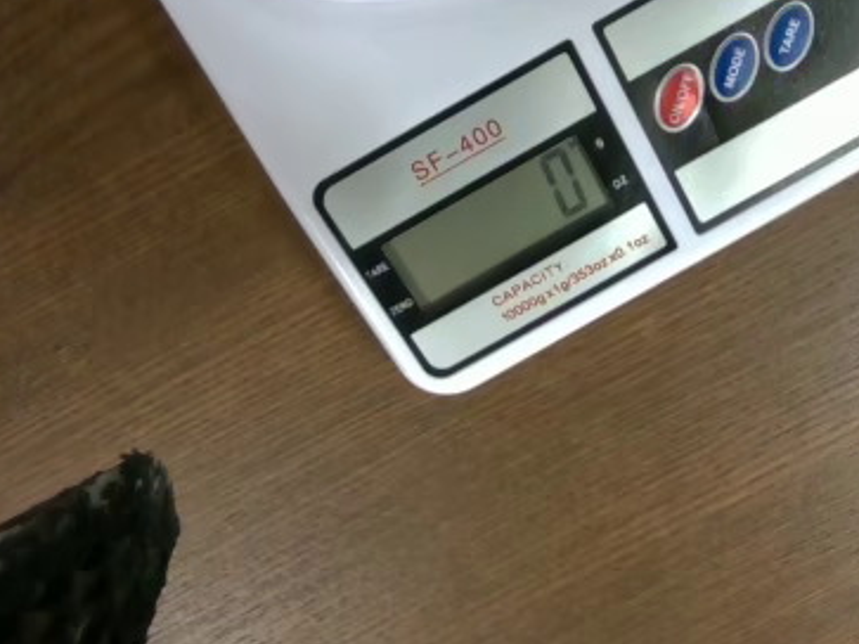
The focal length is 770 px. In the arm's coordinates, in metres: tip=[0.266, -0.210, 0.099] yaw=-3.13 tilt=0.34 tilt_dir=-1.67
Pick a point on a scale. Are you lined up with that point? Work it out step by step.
Scale: at (559, 27)
Spot straight below the gripper: (528, 335)
Gap right in the picture: about 0.006 m
Gap up in the picture: about 0.072 m
Picture right, in the arm's axes = (cos(yaw), sin(yaw)) = (cos(-3.13), sin(-3.13)) = (-1.000, -0.012)
Picture up, in the arm's axes = (-sin(yaw), cos(yaw)) = (0.012, -1.000)
Move = gap right * picture right + gap up * picture up = 0.006 * (-1.000, -0.012) + 0.072 * (0.012, -1.000) = (-0.005, -0.072) m
Goal = tip + move = (0.266, -0.210) + (-0.005, -0.072) = (0.261, -0.282) m
Length of the move = sqrt((-0.005)^2 + (-0.072)^2) = 0.072 m
Lined up (within 0.02 m)? 0.072 >= 0.02, so no
